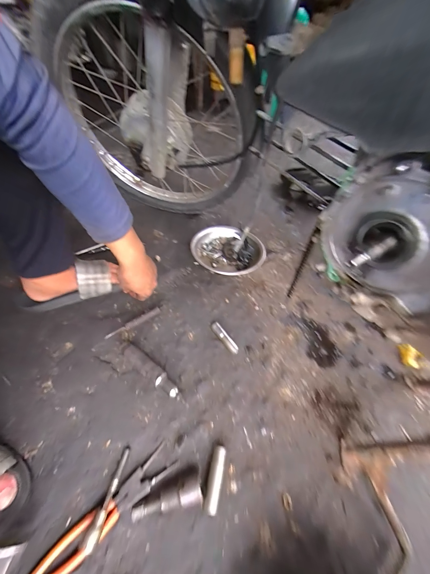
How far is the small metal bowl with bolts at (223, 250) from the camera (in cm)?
65.4
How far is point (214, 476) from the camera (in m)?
0.336
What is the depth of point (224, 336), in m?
0.482
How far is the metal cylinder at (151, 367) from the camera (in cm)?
44.0
